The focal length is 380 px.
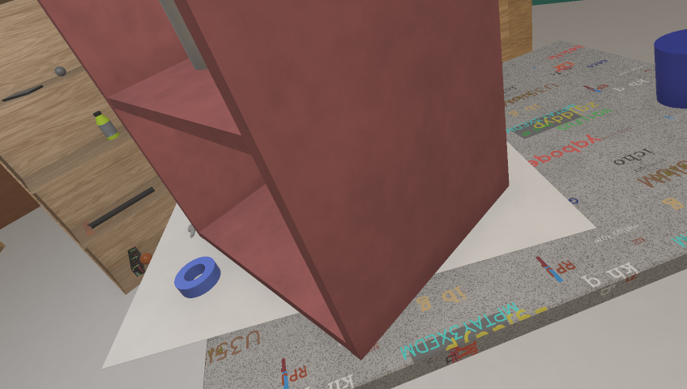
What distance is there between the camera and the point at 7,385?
1.47 m

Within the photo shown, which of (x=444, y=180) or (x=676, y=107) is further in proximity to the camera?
(x=676, y=107)

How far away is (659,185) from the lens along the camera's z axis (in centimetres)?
45.1

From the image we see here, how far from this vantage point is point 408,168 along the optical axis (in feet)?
1.18

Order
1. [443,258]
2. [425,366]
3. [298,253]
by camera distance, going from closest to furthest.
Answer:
[425,366] < [443,258] < [298,253]

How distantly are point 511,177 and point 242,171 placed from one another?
0.43 m

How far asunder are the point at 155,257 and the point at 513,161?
23.40 inches

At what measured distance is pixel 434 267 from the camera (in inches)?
17.34

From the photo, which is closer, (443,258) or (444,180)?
(444,180)

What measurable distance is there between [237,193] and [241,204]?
21 millimetres

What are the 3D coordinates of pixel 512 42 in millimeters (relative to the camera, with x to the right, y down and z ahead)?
(813, -731, 1840)

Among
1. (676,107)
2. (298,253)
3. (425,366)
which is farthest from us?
(676,107)

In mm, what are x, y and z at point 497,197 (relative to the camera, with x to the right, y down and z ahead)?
(206, 4, 511)

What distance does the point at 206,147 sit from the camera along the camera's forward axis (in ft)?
2.00

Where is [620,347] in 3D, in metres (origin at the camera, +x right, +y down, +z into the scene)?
(0.686, 0.379, 0.948)

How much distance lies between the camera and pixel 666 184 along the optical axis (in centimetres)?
45.0

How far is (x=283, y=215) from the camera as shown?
11.33 inches

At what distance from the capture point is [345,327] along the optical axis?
1.161 ft

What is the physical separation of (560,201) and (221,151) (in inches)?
19.70

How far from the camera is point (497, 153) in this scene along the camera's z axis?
0.48 m

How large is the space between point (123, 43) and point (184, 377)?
1129mm

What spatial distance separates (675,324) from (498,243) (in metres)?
0.86
